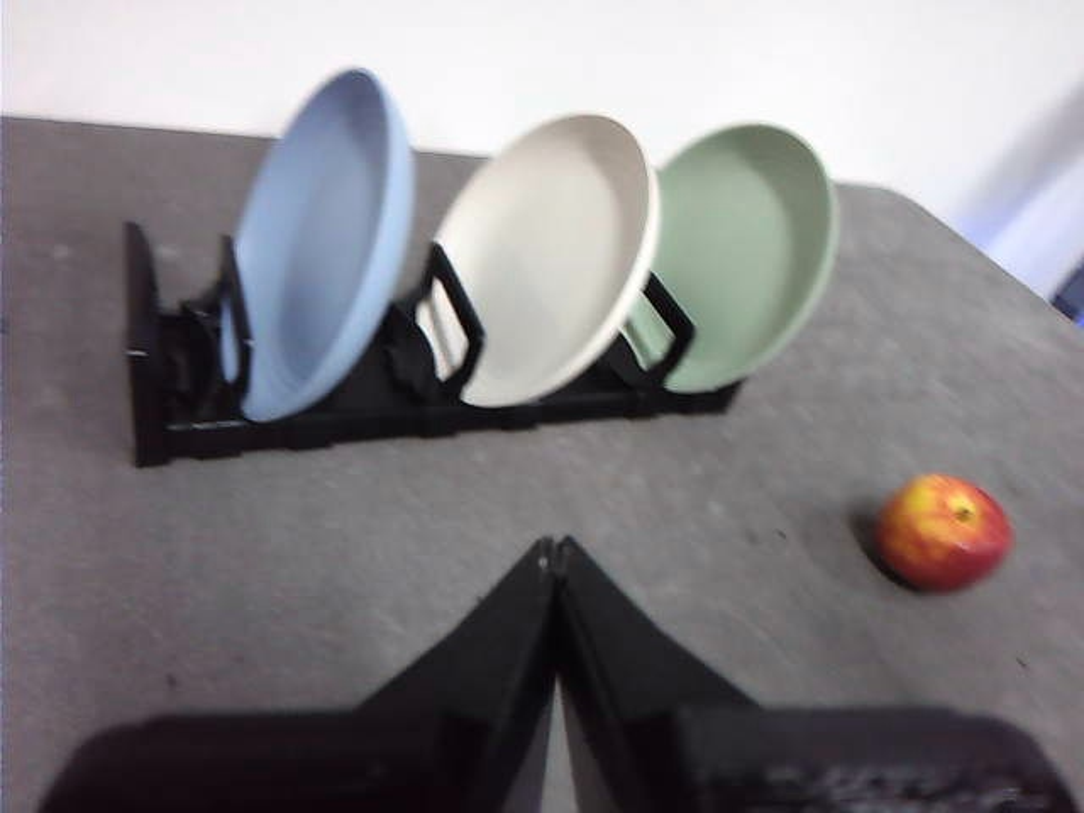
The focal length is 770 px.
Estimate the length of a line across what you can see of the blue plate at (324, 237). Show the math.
Actual size: about 18.7 cm
Edge pixels: (257, 422), (377, 79)
Size in the image = sqrt((377 - 257)^2 + (422 - 79)^2) = 363 px
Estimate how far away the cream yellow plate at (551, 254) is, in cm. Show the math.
Actual size: about 18.9 cm
Edge pixels: (451, 383), (633, 134)
Size in the image = sqrt((633 - 451)^2 + (383 - 134)^2) = 308 px
Depth = focal length * actual size / size in the image = 770 * 18.9 / 308 = 47.2 cm
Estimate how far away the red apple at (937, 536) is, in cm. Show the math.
Actual size: about 7.8 cm
Edge pixels: (896, 578), (982, 492)
Size in the image = sqrt((982 - 896)^2 + (578 - 492)^2) = 122 px
Depth = focal length * actual size / size in the image = 770 * 7.8 / 122 = 49.2 cm
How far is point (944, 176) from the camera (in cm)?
120.2
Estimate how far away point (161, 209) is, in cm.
58.6
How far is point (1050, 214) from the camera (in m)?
1.41
